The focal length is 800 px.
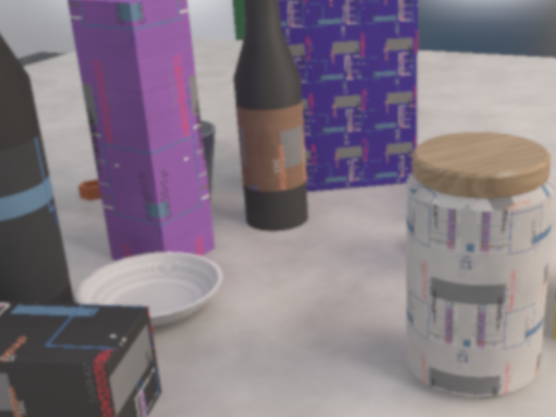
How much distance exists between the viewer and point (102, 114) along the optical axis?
0.653 metres

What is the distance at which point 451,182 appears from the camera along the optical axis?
43.7cm

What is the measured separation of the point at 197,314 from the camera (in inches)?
24.11

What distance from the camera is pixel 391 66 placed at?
79.3 centimetres

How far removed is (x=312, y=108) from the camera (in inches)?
31.58

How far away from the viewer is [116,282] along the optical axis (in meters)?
0.648

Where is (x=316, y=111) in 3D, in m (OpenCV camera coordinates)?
(0.040, -0.096, 0.804)

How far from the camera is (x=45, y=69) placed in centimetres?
147.0

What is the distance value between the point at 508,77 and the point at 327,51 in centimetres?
57.1

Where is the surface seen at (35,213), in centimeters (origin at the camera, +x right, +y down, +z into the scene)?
(-15.7, 0.4, 54.2)

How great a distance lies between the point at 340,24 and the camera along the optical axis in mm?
774

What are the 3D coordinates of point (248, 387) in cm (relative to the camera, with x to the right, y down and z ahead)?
(-1.9, 11.6, 51.7)

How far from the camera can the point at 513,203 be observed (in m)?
0.433
